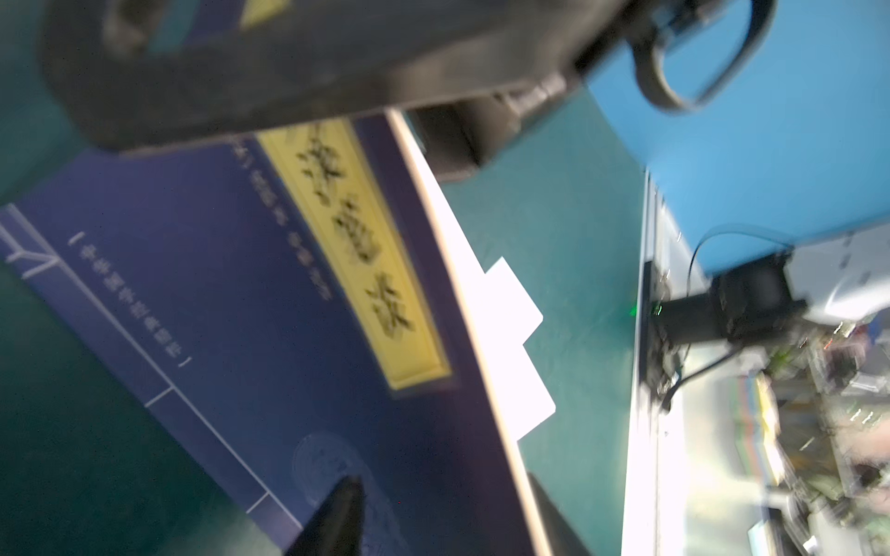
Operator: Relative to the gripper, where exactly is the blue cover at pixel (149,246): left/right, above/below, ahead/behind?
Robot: Left: 3.7 in / up: 2.1 in / forward: 1.3 in.
